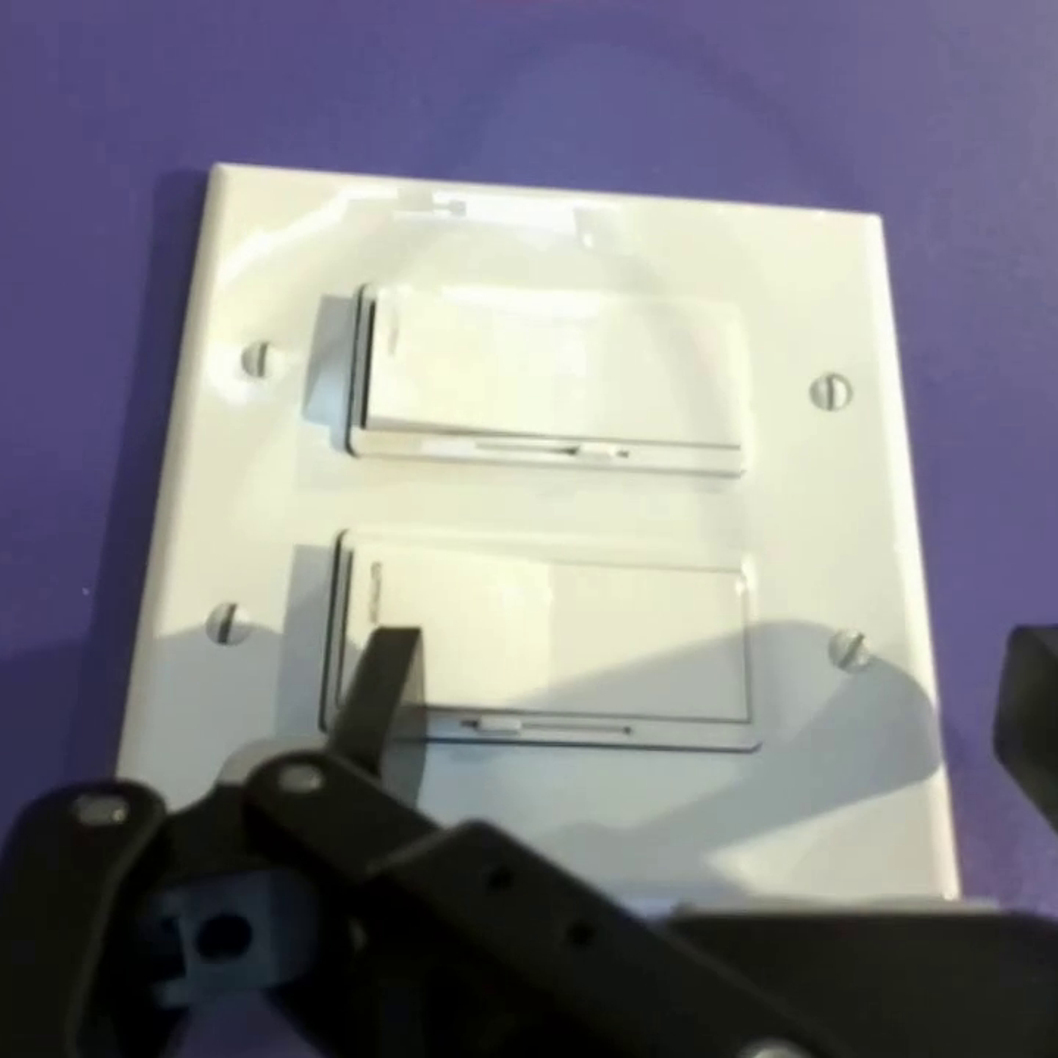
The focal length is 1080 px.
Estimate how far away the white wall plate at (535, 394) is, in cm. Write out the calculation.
True size ≈ 12.4 cm
Opposite edges: (157, 513), (921, 570)
Apparent size = √((921 − 157)² + (570 − 513)²) = 766 px
Depth = focal length × true size ÷ apparent size = 1080 × 12.4 ÷ 766 = 17.5 cm
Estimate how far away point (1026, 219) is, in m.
0.211
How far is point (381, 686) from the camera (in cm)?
13.4
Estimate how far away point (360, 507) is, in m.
0.174
